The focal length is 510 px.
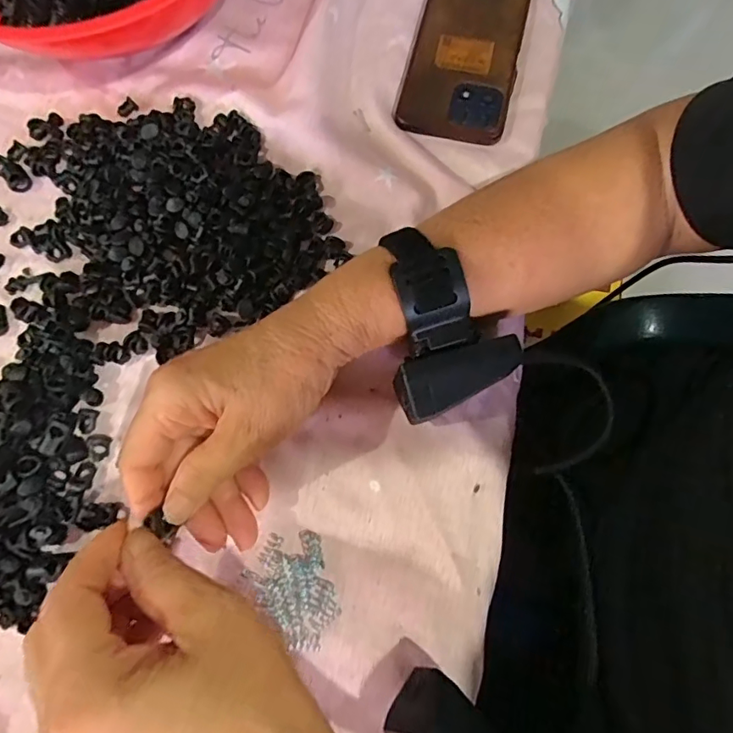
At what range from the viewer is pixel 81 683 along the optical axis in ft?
0.623

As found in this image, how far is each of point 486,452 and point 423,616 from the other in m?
0.092

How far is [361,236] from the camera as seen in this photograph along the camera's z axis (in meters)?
0.332

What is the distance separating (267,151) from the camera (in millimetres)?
345

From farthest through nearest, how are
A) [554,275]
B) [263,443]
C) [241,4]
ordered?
[241,4], [554,275], [263,443]

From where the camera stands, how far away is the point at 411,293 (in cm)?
25.9

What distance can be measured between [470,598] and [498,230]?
7.90 inches

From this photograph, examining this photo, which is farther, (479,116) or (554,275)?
(479,116)

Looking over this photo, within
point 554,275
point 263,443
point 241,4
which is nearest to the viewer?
point 263,443

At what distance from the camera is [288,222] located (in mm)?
330

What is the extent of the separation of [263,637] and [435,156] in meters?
0.293

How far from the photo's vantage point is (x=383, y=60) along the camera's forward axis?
352 mm

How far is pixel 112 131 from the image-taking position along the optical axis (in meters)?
0.346

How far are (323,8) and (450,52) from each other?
0.324ft

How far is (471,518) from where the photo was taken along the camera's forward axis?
299mm

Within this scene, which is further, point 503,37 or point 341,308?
point 503,37

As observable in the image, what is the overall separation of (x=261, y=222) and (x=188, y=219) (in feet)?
0.154

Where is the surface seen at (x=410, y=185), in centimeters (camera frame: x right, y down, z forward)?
(3.0, -12.2, 32.6)

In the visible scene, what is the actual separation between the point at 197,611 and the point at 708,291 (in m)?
0.336

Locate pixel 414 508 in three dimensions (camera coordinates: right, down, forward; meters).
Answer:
(0.028, 0.076, 0.297)

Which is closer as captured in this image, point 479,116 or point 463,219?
point 463,219

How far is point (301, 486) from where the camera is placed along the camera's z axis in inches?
12.02

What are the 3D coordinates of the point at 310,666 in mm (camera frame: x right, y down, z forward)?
(-28, 152, 289)
